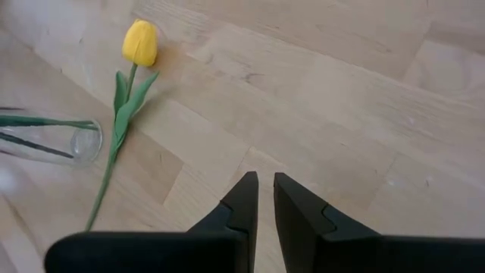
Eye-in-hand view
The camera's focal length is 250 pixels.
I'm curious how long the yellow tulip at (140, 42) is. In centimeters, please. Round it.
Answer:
5 cm.
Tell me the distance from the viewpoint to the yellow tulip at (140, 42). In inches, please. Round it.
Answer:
10 in.
